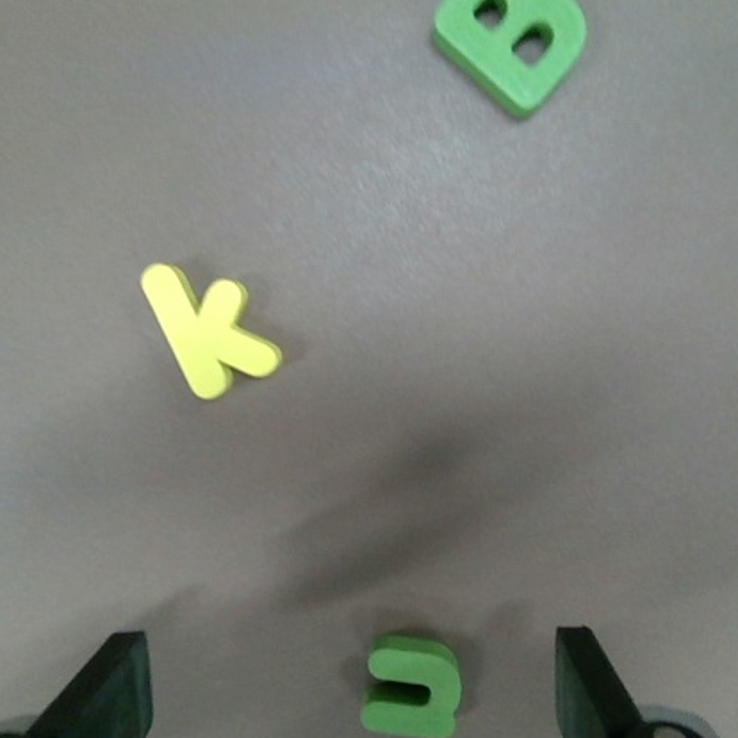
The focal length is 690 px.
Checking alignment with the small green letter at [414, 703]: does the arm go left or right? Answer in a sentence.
From the hand's current position, the small green letter at [414, 703] is to the right.
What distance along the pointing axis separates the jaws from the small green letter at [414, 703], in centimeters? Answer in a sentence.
Along the gripper's pointing direction, the small green letter at [414, 703] lies ahead of the fingertips by 0.8 centimeters.
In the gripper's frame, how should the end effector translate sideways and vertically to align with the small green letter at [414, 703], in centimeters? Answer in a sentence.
The alignment correction needed for the small green letter at [414, 703] in the gripper's frame is 1.5 centimeters right and 2.1 centimeters down.
